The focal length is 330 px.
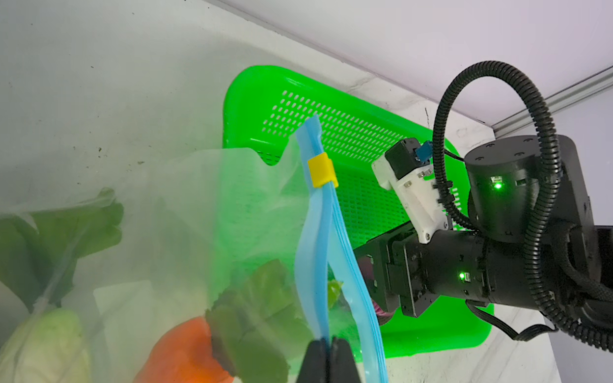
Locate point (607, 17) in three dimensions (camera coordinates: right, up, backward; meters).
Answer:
(0.513, 0.277, -0.514)

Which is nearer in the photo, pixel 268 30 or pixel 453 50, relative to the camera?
pixel 268 30

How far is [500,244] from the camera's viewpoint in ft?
0.804

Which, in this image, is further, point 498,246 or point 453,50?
point 453,50

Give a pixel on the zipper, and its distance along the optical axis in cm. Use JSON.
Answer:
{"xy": [310, 249], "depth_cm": 10.6}

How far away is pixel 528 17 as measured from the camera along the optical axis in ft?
1.665

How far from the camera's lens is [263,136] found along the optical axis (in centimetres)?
39.1

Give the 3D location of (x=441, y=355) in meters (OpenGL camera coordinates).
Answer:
(0.199, -0.224, -0.487)

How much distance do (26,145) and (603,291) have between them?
0.437m

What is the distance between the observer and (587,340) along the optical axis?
0.201 meters

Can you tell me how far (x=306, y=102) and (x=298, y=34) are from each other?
21.0cm

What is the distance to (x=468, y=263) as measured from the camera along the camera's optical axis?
0.264 meters

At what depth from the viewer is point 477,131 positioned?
760mm

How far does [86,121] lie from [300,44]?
0.309 metres

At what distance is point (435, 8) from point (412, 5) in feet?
0.128

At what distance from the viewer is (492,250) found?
0.819 feet

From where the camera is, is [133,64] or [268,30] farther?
[268,30]

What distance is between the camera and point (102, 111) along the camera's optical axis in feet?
1.098
